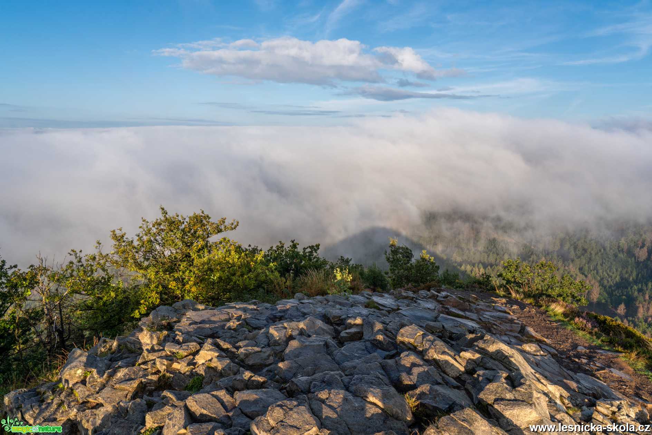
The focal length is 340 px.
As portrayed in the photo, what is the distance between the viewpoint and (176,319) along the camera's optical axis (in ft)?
32.6

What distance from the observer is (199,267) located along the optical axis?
13547 mm

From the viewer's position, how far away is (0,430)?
7.35 metres

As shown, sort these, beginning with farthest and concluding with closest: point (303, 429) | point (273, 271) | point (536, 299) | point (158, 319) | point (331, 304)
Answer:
point (536, 299)
point (273, 271)
point (331, 304)
point (158, 319)
point (303, 429)

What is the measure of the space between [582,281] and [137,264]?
24.2 metres

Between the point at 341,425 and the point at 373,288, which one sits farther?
the point at 373,288

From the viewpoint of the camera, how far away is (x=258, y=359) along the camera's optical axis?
7289 millimetres

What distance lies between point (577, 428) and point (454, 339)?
10.6ft

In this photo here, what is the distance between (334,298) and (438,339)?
5.20m

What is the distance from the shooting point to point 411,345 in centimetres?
761

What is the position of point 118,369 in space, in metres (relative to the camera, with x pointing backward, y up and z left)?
(-7.24, -3.22, 4.37)

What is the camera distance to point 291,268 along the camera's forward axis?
1816 centimetres

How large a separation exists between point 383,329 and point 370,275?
1112 centimetres

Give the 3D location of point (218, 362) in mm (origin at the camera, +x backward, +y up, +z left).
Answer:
(-7062, -2982, 2207)

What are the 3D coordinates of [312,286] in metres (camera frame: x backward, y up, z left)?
(-14.97, -3.02, 0.60)

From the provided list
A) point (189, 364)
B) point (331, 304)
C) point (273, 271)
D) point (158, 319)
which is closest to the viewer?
point (189, 364)

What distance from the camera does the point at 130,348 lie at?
844 centimetres

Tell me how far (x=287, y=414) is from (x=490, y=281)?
20.8m

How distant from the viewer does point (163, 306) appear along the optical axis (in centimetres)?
1084

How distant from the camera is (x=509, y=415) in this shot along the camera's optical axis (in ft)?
17.7

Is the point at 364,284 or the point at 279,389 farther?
the point at 364,284

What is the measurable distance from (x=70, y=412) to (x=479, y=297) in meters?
17.6
